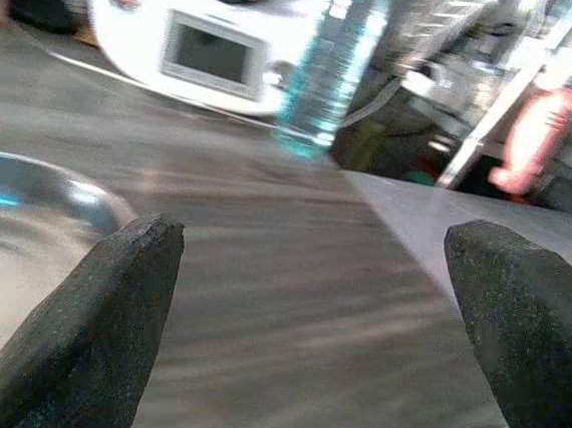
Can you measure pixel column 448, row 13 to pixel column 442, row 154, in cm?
23.7cm

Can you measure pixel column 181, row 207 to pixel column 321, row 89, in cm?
23.9cm

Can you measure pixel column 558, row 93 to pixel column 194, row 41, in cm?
45.6cm

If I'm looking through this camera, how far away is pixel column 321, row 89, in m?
0.459m

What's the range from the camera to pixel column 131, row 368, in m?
0.072m

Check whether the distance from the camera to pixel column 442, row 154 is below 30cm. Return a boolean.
false

